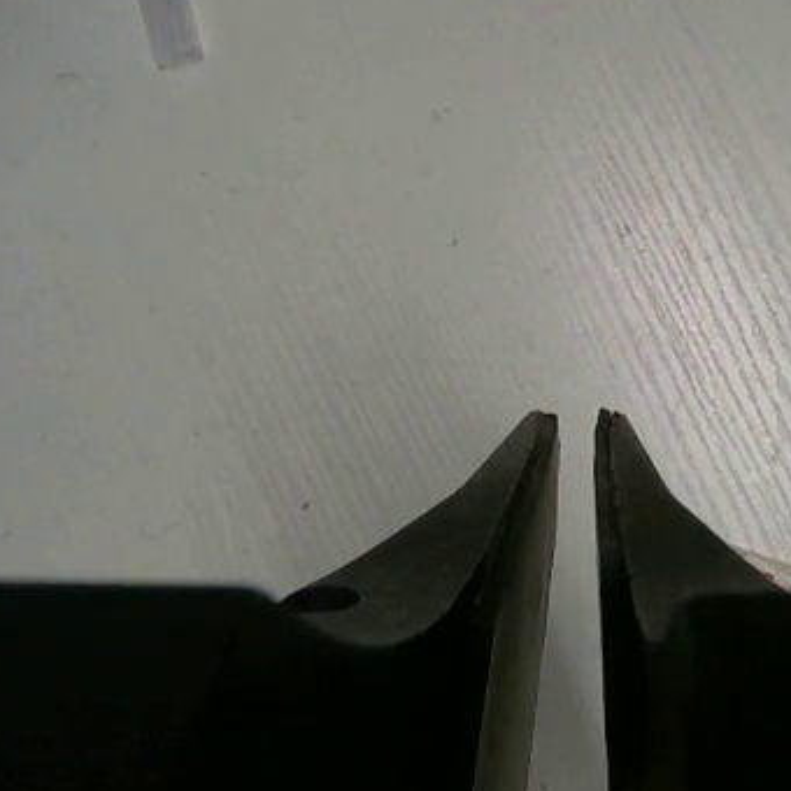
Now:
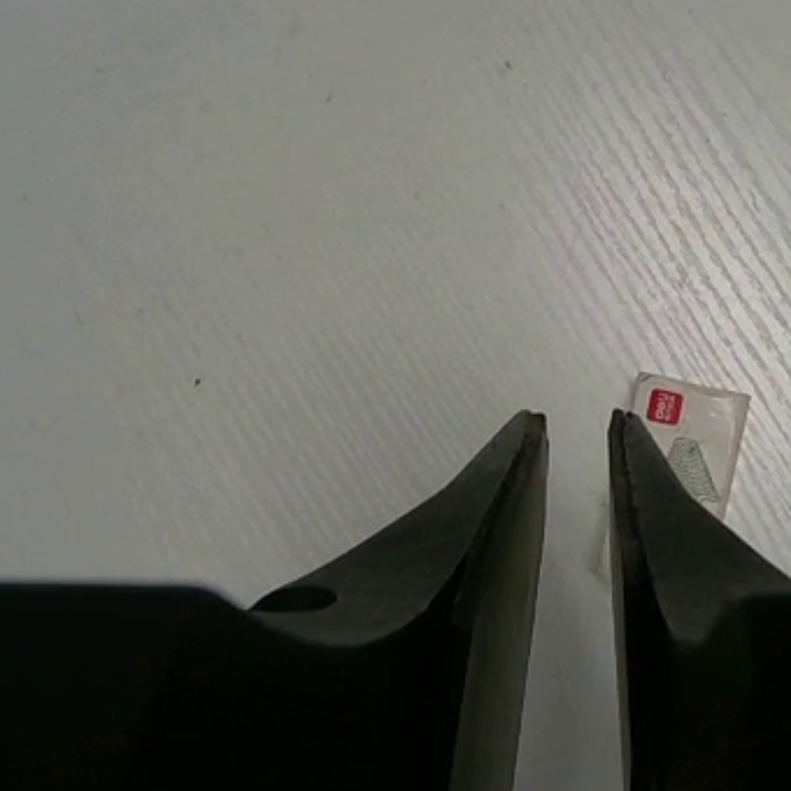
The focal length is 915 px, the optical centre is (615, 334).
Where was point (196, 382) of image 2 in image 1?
[304, 505]
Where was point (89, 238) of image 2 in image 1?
[212, 354]
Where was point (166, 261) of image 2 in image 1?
[285, 385]
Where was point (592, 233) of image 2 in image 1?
[693, 401]
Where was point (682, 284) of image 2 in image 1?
[774, 459]
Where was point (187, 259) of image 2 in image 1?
[305, 385]
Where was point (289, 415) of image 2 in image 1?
hidden
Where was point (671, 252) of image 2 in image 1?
[766, 426]
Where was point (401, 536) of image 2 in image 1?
on the gripper
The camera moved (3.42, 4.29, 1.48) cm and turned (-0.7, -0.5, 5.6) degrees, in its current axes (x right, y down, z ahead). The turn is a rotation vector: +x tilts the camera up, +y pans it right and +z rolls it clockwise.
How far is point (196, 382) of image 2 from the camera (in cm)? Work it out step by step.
In image 1: (304, 505)
Lens distortion: small
Without the rotation = (304, 505) rotated by (0.7, 0.5, -5.6) degrees = (331, 522)
Shift in y = 522 − 382 = 140 px
Pixels from centre = 522 − 334 = 188 px
Depth = (focal length × move down − pixels from centre × move ahead) / shift = (915 × 4.29 − 188 × 1.48) / 140 = (3925.35 − 278.24) / 140 = 3647.11 / 140 = 26.1 cm
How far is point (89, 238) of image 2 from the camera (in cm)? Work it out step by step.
In image 1: (212, 354)
Lens distortion: small
Without the rotation = (212, 354) rotated by (0.7, 0.5, -5.6) degrees = (225, 381)
Shift in y = 381 − 238 = 143 px
Pixels from centre = 381 − 334 = 47 px
Depth = (focal length × move down − pixels from centre × move ahead) / shift = (915 × 4.29 − 47 × 1.48) / 143 = (3925.35 − 69.56) / 143 = 3855.79 / 143 = 27.0 cm
